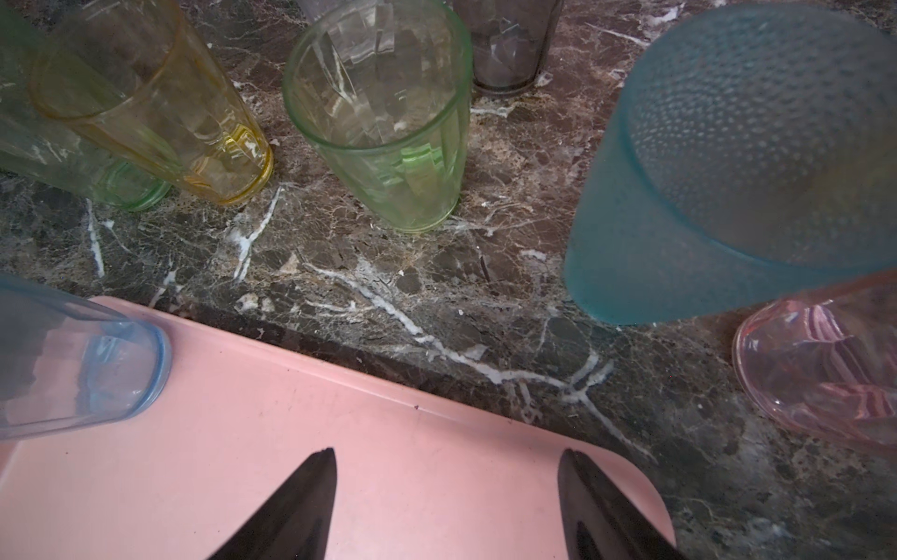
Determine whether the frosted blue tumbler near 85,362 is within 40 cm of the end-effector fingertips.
Yes
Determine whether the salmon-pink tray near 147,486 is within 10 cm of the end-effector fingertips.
No
